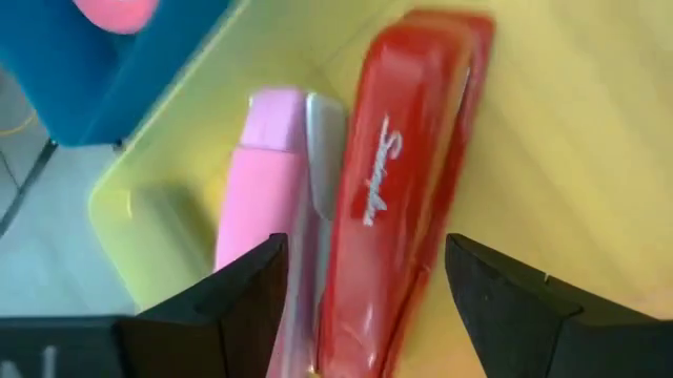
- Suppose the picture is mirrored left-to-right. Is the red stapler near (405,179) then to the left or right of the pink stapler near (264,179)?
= left
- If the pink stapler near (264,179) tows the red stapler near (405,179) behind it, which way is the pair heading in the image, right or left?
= left
